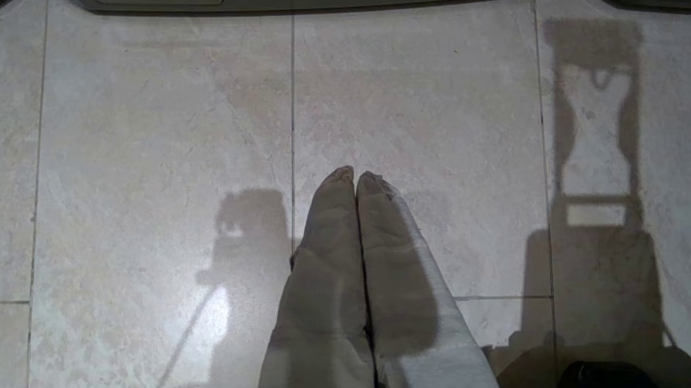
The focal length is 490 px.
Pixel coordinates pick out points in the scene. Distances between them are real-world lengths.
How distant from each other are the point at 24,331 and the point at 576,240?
2.363 feet

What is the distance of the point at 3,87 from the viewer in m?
0.63

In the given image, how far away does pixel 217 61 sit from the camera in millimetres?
659

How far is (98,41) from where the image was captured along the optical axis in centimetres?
64.8

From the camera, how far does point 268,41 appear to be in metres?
0.67

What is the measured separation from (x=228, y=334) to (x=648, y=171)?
58.9 cm

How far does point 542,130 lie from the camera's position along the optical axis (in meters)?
0.68

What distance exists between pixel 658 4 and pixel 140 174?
0.72 m

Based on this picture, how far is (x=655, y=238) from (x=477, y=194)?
24.0 cm

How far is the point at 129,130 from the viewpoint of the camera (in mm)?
635

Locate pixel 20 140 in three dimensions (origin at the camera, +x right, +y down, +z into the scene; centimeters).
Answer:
(-42.6, -7.1, 62.1)

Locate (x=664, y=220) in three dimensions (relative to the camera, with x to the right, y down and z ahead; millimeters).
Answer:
(415, 36, 673)

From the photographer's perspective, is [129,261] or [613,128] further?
[613,128]

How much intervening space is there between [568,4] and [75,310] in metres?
0.77

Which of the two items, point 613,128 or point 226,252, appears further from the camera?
point 613,128

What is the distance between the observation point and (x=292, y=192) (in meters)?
0.64

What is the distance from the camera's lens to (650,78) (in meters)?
0.70

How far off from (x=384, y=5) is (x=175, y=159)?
340 mm

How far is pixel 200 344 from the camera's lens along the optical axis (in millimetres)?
604

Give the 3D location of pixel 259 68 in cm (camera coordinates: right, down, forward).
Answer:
(-11.6, -16.8, 66.2)

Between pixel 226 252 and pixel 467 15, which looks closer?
pixel 226 252
